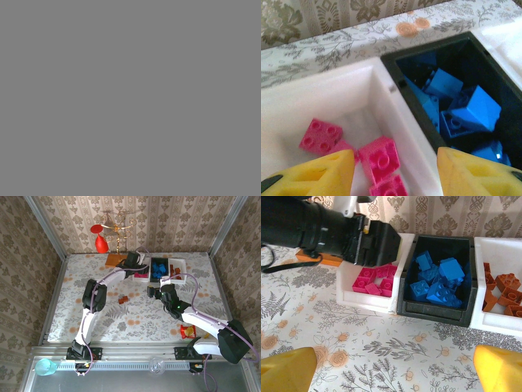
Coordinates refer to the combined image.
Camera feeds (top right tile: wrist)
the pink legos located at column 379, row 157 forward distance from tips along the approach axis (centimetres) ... 3.9
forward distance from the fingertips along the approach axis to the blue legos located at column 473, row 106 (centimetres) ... 7.2
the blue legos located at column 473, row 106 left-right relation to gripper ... right
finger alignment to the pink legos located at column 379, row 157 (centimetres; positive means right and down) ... [-1.4, 4.1]
